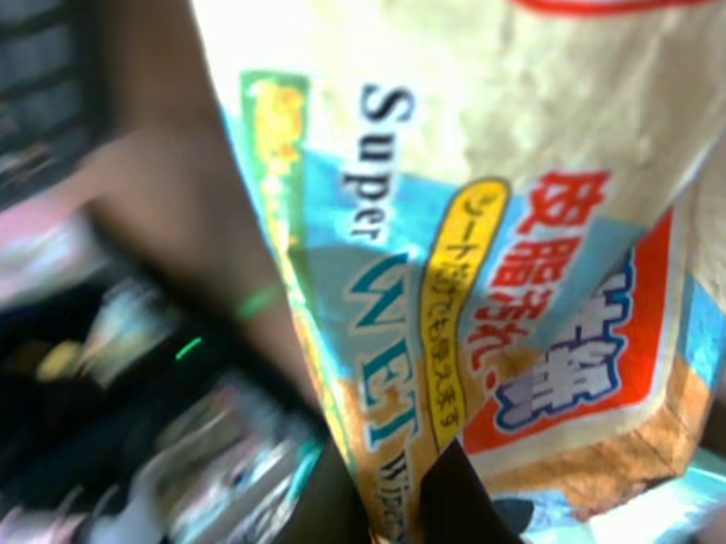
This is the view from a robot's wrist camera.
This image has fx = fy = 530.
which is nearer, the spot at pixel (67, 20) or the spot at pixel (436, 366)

spot at pixel (436, 366)

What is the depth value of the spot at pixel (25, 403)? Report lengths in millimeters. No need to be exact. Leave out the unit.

316

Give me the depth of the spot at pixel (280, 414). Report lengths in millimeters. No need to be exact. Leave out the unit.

437

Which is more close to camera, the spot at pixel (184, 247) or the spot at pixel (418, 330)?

spot at pixel (418, 330)

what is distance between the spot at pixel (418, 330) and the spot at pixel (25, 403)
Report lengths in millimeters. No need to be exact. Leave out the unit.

326

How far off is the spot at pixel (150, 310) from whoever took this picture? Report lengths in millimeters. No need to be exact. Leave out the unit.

480

